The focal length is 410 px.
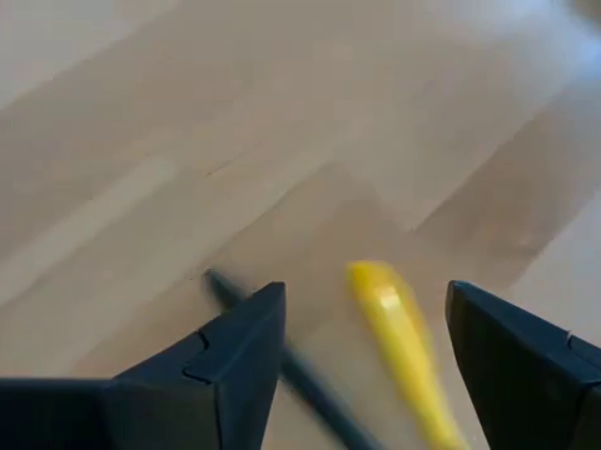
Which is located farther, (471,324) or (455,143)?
(455,143)

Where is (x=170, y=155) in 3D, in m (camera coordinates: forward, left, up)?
(0.166, 0.052, 0.028)

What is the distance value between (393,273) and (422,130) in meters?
0.07

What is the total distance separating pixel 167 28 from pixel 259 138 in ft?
0.21

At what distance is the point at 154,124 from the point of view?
0.551ft

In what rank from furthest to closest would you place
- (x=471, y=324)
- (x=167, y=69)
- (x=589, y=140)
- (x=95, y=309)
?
(x=589, y=140) → (x=167, y=69) → (x=95, y=309) → (x=471, y=324)

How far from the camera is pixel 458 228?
18.1 cm

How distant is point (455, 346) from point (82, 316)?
0.13 meters

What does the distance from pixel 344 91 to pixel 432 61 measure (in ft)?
0.17

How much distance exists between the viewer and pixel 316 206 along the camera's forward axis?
0.565 feet

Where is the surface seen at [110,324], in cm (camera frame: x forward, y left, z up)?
(14.9, 6.9, -3.6)

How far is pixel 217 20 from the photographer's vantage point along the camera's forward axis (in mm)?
183

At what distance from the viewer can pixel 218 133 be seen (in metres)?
0.17

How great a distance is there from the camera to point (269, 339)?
8.6 centimetres

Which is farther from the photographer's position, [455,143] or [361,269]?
[455,143]

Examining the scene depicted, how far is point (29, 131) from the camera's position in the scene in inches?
6.26

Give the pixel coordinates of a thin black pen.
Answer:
(287, 363)

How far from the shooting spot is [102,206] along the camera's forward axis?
0.16 m
